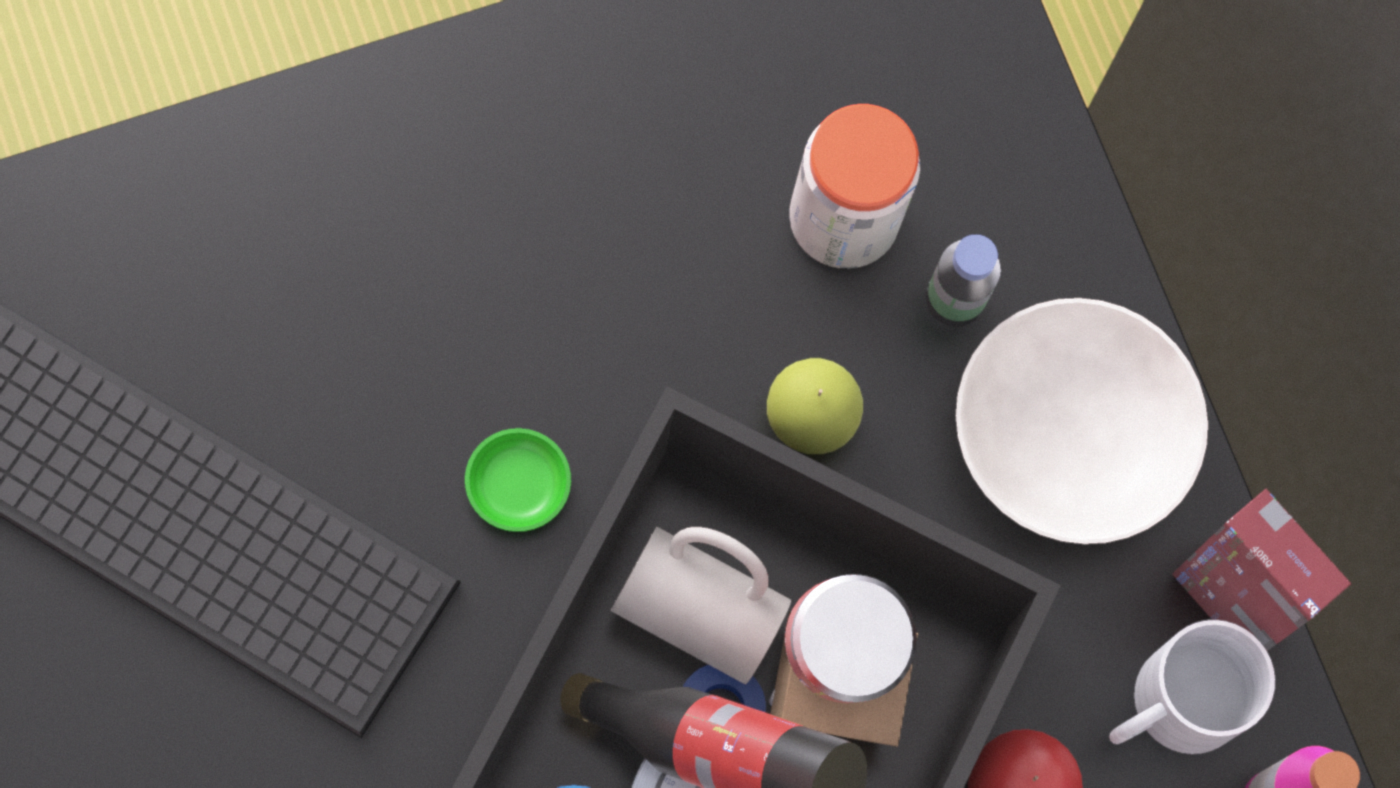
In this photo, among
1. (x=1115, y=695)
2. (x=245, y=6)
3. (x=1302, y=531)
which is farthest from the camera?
(x=245, y=6)

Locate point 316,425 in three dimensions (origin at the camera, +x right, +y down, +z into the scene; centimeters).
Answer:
(-27.6, 2.3, 208.3)

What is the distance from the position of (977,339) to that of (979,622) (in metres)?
0.212

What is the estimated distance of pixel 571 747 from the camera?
2.029 meters

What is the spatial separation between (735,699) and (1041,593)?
23.8 cm

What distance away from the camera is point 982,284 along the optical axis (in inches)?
80.89

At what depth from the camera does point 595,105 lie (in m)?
2.161

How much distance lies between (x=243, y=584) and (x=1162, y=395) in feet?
2.210

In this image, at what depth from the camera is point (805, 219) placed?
2084mm

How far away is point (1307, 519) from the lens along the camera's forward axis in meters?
2.802

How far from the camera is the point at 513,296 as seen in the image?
2.118 meters

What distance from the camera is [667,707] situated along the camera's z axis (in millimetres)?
1919

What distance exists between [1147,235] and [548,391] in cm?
106.9

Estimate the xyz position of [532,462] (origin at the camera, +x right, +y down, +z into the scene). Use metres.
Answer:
(-0.120, 0.049, 2.081)

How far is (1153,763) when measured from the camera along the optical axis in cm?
205.4

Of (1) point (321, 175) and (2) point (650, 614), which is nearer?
(2) point (650, 614)

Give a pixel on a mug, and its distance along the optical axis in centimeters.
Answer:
(1201,688), 206.6 centimeters

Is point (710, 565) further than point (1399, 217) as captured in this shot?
No
